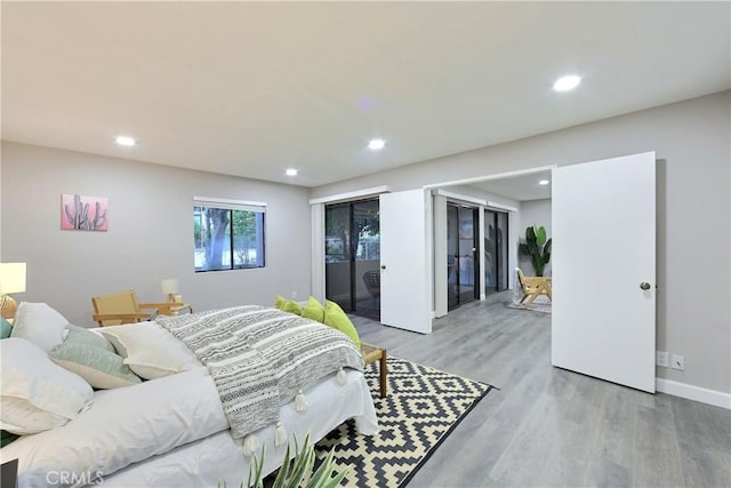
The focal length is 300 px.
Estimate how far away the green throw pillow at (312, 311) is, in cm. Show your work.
Opposite edges: (302, 306), (324, 314)
Physical size ≈ 19.9 cm
Size in pixels = √((324 - 302)² + (314 - 306)²) = 23 px
Distance = focal length × physical size / size in pixels = 300 × 19.9 / 23 = 259.6 cm
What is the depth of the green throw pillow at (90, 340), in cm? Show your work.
Opposite edges: (63, 339), (116, 351)
Physical size ≈ 32.2 cm
Size in pixels = √((116 - 63)² + (351 - 339)²) = 54 px
Distance = focal length × physical size / size in pixels = 300 × 32.2 / 54 = 178.9 cm
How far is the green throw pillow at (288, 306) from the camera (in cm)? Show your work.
Opposite edges: (275, 301), (302, 310)
Physical size ≈ 27.7 cm
Size in pixels = √((302 - 275)² + (310 - 301)²) = 28 px
Distance = focal length × physical size / size in pixels = 300 × 27.7 / 28 = 296.8 cm
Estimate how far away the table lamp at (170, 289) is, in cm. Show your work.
Opposite edges: (171, 278), (171, 302)
Physical size ≈ 31.9 cm
Size in pixels = 302 - 278 = 24 px
Distance = focal length × physical size / size in pixels = 300 × 31.9 / 24 = 398.8 cm
